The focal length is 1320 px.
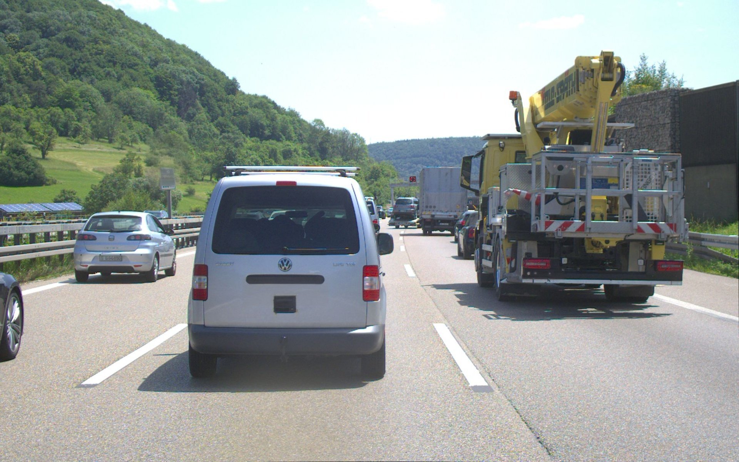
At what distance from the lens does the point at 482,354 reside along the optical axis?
13.8m

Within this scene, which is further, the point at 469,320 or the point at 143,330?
the point at 469,320

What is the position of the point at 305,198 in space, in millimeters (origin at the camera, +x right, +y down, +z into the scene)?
(-609, -273, 12951)

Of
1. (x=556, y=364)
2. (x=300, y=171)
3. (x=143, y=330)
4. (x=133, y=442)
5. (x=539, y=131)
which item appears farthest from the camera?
(x=539, y=131)

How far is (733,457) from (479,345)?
6.68 m

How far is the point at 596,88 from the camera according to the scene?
19.0 metres

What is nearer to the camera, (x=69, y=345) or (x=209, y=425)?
(x=209, y=425)

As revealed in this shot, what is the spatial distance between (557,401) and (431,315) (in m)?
8.07

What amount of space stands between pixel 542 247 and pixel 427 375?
28.1 ft

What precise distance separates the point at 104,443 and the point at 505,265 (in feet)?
45.9

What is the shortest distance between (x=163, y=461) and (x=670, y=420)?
3816 mm

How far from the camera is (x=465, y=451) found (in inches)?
327

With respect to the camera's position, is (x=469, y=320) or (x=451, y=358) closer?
(x=451, y=358)

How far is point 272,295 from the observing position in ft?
35.4

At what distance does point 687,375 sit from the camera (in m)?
12.1

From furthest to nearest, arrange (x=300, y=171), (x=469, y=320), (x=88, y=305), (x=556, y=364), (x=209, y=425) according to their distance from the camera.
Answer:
1. (x=88, y=305)
2. (x=469, y=320)
3. (x=556, y=364)
4. (x=300, y=171)
5. (x=209, y=425)

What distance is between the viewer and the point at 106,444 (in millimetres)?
8586

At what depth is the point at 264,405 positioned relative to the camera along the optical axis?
10.2 metres

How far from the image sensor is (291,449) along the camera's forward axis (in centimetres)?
828

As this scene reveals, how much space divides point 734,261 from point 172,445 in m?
24.7

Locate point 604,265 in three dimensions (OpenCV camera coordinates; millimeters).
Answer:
(3640, 599, 20266)

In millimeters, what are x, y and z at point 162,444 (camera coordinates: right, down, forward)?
(-1330, 1406, 8577)

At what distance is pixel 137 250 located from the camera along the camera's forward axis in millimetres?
25982
